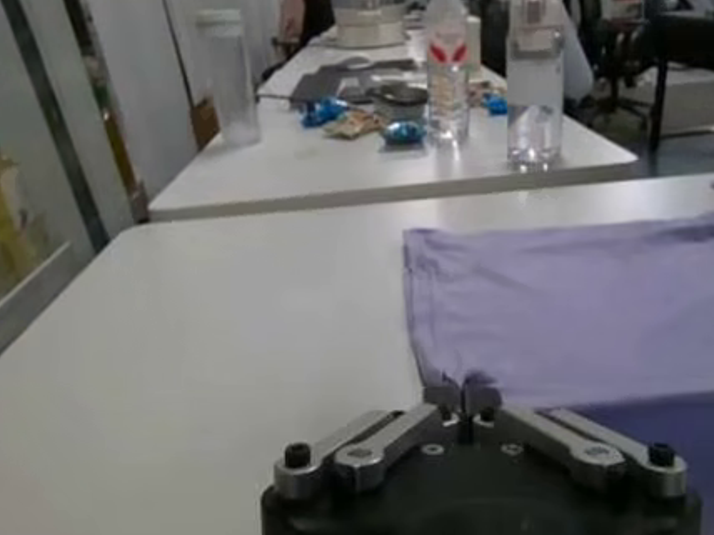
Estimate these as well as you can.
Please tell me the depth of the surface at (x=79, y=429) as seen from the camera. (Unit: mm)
341
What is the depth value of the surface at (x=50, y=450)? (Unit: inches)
12.9
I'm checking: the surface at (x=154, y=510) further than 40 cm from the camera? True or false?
False.
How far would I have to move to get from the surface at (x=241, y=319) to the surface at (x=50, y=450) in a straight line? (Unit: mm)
141
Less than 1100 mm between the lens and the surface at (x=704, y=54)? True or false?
False.
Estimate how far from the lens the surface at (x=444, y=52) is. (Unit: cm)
74.0
